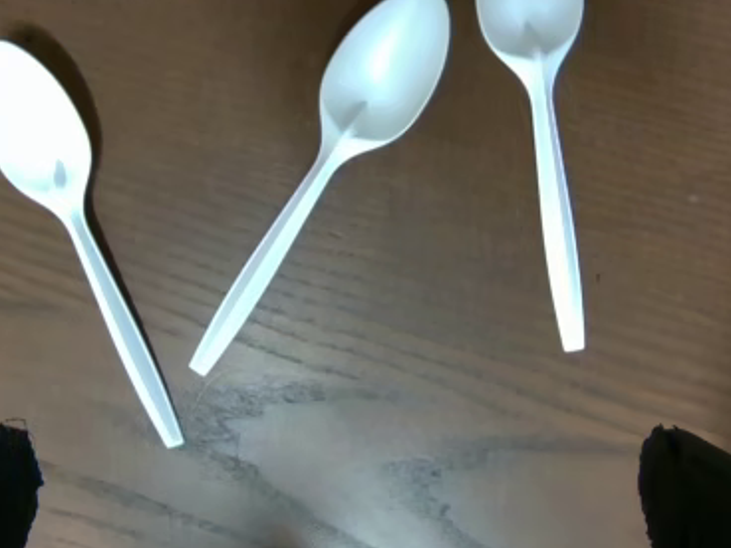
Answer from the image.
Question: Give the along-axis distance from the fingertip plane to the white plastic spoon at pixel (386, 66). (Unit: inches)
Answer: 6.3 in

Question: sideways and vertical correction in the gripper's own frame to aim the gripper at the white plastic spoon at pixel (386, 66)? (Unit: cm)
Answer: 2.0 cm to the right, 2.5 cm up

